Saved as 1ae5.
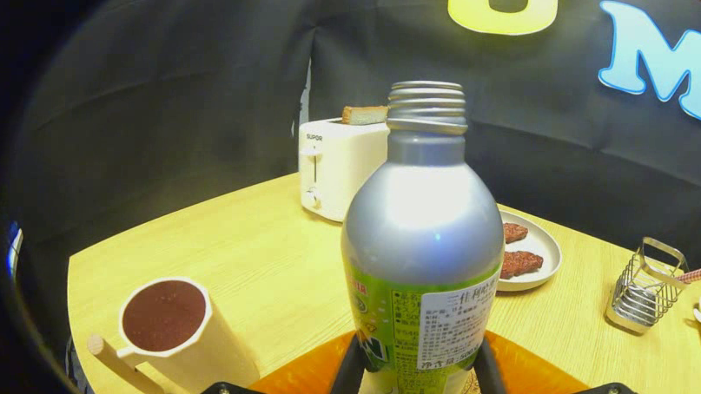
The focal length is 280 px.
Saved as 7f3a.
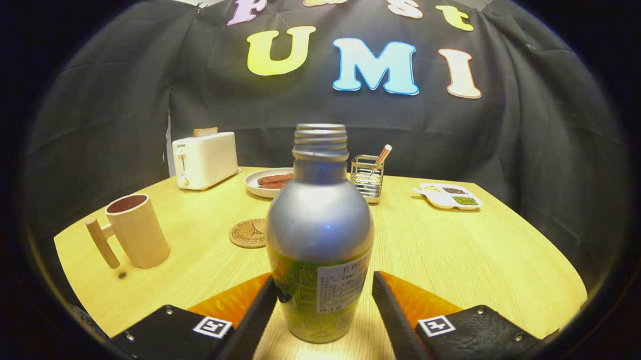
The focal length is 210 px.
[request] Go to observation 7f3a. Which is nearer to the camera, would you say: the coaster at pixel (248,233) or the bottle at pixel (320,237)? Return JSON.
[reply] {"value": "bottle"}
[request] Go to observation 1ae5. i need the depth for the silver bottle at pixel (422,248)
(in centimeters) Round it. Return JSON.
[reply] {"value_cm": 8}
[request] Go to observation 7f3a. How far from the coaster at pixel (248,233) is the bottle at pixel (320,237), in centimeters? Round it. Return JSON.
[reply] {"value_cm": 26}
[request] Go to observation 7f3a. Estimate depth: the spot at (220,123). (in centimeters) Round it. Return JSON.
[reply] {"value_cm": 86}
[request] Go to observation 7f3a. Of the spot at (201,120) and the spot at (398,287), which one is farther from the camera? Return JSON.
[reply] {"value": "spot at (201,120)"}
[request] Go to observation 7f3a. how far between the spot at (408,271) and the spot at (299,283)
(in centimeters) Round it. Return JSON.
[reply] {"value_cm": 19}
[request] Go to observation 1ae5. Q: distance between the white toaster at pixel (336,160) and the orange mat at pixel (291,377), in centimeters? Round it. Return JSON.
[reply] {"value_cm": 36}
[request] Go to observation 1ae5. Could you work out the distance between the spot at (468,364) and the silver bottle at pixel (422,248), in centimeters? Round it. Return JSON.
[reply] {"value_cm": 8}
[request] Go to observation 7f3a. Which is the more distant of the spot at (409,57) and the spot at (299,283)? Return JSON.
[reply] {"value": "spot at (409,57)"}
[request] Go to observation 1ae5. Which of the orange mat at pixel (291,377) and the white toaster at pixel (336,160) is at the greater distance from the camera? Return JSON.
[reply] {"value": "white toaster"}
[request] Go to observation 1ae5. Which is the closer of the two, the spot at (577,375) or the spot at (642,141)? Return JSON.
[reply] {"value": "spot at (577,375)"}
